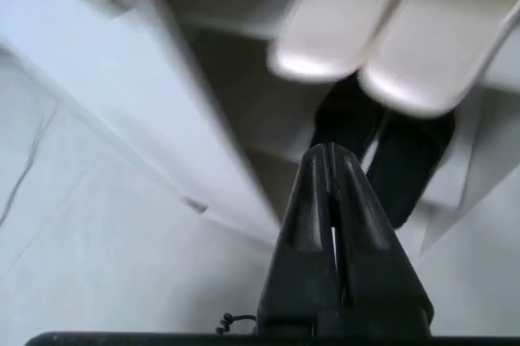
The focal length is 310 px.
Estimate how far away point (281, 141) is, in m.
0.560
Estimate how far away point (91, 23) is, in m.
0.252
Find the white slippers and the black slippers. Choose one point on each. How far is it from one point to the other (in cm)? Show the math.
White slippers: at (385, 48), depth ≈ 28.6 cm
Black slippers: at (403, 164), depth ≈ 47.5 cm
Gap across the image ≈ 12.8 cm
Depth gap = 47.5 - 28.6 = 18.9 cm
Total distance = √(gap across the image² + depth gap²) = √(12.8² + 18.9²) = 22.8 cm
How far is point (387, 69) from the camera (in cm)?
27.6
